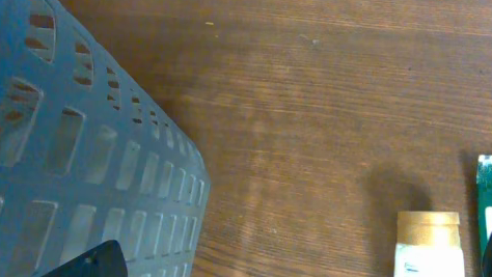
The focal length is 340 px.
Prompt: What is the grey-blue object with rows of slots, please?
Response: A plastic basket

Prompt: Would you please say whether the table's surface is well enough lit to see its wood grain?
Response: Yes, the grain is visible

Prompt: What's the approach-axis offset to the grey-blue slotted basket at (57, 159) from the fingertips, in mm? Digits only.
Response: 46

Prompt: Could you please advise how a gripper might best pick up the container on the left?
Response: Grip it by its thin upper rim or wall, and lift it gently so it stays level.

